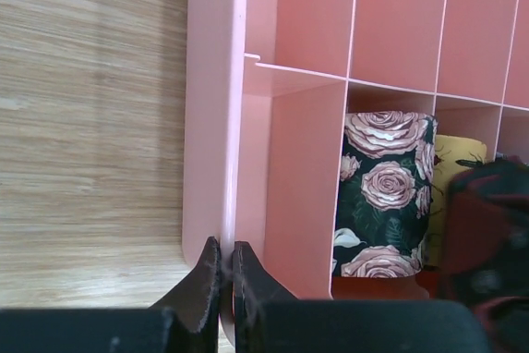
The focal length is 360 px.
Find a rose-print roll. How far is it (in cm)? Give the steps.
Position in the image: (388, 150)
Edge pixels: (377, 277), (392, 111)
Size in pixels = √((392 - 377)² + (277 - 111)²) = 167 px
Actual size ≈ 7.5 cm
Depth = focal length × actual size / size in pixels = 360 × 7.5 / 167 = 16.2 cm
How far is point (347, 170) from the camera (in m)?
0.17
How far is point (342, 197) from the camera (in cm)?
16.9
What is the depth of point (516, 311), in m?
0.12
